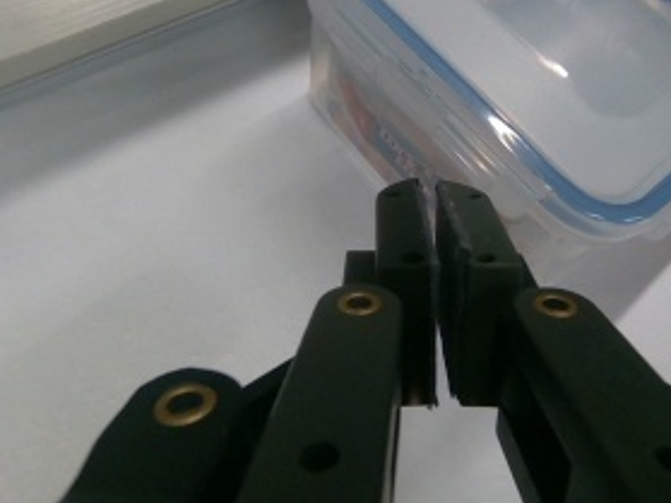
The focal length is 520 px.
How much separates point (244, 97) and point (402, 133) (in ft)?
0.24

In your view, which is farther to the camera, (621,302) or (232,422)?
(621,302)

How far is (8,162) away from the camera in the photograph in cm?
17.6

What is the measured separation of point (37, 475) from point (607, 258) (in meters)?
0.18

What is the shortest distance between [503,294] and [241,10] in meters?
0.18

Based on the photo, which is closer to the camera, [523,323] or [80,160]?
[523,323]

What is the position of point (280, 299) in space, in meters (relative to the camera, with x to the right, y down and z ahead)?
(-0.016, 0.015, 0.163)

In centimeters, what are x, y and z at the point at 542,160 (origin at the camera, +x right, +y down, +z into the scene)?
(4.7, -2.1, 11.3)

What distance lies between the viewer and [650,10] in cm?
13.7

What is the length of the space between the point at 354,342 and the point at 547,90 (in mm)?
88

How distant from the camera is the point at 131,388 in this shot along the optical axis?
14.9cm

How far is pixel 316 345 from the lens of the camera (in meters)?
0.07

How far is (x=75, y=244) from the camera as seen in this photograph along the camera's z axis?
0.17 m

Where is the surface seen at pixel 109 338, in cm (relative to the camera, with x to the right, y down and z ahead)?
(-6.3, 2.4, 15.5)

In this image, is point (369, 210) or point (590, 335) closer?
point (590, 335)

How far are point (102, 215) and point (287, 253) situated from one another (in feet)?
0.19

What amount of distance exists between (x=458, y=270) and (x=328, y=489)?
45 millimetres

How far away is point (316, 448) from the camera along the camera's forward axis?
0.06m

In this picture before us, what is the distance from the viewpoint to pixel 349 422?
5.7cm

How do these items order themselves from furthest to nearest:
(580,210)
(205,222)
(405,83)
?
(205,222), (405,83), (580,210)

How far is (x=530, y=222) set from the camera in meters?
0.11

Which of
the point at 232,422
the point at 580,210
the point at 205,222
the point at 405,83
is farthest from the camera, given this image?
the point at 205,222

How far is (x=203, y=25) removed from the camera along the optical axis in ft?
0.68
